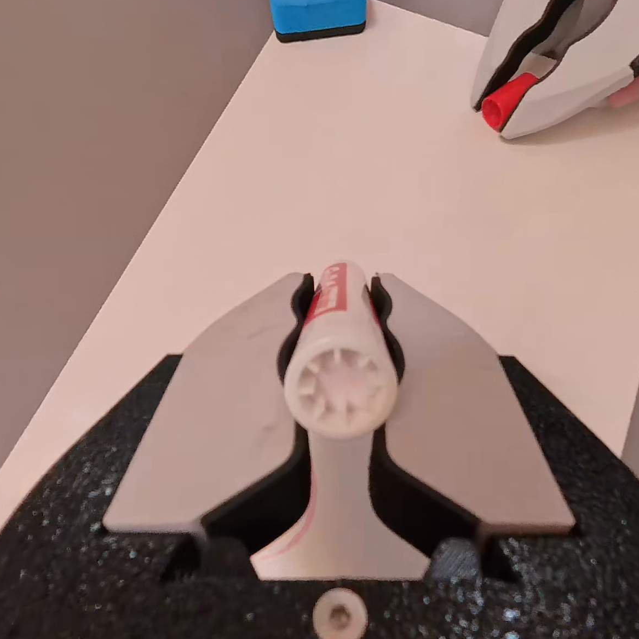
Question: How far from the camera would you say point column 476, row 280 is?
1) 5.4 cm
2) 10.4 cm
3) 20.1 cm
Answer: 3

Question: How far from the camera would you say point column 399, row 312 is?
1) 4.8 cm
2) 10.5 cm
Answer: 2

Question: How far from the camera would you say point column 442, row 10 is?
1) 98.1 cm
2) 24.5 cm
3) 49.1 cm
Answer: 2

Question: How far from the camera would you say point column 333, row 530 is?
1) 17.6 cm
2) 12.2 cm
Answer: 1

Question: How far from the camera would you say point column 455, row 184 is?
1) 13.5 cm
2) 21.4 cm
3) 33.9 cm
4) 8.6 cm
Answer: 2

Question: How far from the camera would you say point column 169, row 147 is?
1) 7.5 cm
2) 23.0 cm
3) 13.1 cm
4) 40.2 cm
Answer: 2

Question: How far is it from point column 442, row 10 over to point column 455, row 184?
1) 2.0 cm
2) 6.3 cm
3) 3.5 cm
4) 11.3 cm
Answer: 4

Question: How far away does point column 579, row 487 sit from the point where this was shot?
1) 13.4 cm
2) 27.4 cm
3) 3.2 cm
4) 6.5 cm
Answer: 4

